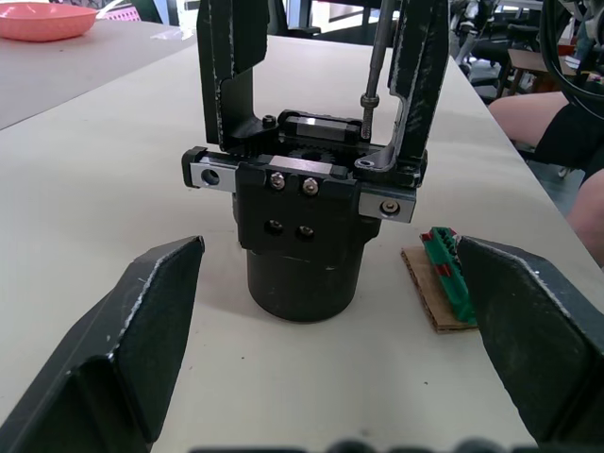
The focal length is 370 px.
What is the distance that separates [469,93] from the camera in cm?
42.6

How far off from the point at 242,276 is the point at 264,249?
0.168 feet

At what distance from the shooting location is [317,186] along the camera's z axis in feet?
0.35

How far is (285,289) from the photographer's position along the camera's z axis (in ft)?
0.46

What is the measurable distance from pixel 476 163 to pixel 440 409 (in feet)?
0.68

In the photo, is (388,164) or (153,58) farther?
(153,58)

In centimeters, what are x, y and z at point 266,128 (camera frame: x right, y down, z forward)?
(-1.4, -3.6, 13.7)

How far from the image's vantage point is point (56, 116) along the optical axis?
302 mm

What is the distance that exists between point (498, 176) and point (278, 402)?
0.740 feet

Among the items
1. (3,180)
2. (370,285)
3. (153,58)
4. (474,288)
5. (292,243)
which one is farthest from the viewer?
(153,58)

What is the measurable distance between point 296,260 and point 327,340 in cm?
3.6

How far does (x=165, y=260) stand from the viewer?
0.08 meters

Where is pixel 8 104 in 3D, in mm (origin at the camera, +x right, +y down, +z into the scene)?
(-253, -105, 315)

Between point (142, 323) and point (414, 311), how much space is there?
0.12 metres

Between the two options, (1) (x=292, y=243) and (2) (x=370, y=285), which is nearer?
(1) (x=292, y=243)

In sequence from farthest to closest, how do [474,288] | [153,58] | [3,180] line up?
[153,58]
[3,180]
[474,288]

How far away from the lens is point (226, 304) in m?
0.15

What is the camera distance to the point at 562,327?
0.203 ft

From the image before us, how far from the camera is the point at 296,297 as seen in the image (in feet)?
0.46

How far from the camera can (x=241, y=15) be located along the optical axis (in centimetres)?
10.2

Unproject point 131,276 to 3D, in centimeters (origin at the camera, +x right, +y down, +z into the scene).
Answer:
(-3.3, 1.0, 7.2)

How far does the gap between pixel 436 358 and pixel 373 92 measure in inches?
3.87

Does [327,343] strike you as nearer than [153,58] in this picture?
Yes
